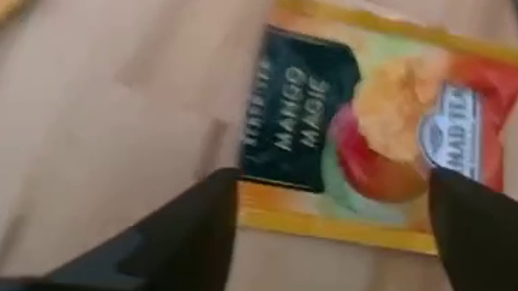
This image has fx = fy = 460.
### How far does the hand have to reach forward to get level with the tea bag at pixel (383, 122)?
0.024 meters

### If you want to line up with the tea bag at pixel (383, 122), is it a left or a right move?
right

